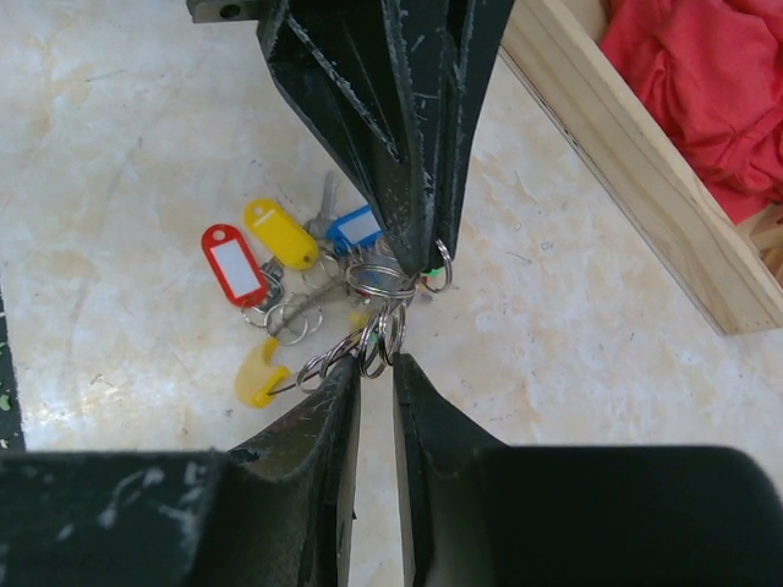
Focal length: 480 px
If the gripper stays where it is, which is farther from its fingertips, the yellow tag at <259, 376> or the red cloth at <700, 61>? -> The red cloth.
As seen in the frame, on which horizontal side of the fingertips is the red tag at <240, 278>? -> Left.
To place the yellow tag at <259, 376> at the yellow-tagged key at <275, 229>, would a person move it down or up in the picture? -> Up.
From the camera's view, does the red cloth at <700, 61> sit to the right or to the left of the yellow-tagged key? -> Right.
